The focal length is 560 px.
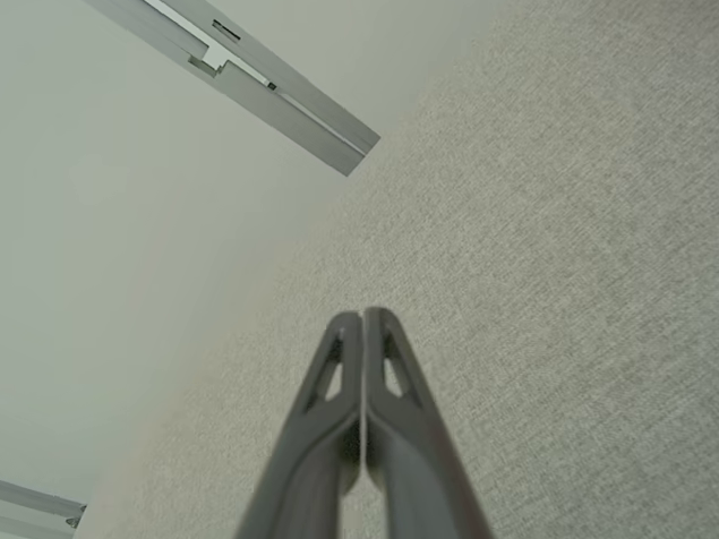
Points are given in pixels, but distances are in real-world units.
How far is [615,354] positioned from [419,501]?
13.7 cm

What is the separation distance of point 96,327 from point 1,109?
37.6 cm

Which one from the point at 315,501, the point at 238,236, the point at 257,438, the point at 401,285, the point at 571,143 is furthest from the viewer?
the point at 238,236

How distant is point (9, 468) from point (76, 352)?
0.390 m

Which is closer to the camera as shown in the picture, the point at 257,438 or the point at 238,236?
the point at 257,438

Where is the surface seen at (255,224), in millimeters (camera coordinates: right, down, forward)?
(-155, -66, 823)

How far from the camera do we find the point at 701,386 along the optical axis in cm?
15.6

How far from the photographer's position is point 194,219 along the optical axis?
811mm

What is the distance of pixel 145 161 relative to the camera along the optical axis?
753 mm

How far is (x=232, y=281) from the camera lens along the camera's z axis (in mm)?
877

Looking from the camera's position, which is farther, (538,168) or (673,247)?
(538,168)

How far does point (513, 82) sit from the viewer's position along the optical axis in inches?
12.07

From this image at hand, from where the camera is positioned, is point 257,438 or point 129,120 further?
point 129,120

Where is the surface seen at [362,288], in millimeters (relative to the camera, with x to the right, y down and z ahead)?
(1, 11, 324)

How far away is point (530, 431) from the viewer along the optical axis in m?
0.191

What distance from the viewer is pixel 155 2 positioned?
64.4 cm

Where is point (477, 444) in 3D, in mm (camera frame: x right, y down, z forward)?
(43, 65, 207)

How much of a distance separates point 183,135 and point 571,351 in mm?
659

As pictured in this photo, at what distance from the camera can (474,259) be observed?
0.838 feet

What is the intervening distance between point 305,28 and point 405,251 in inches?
18.49

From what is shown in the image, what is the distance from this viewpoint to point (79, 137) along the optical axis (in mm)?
726

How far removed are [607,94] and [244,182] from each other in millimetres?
609

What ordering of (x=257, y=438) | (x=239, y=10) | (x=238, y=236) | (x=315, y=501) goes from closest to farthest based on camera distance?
(x=315, y=501) < (x=257, y=438) < (x=239, y=10) < (x=238, y=236)
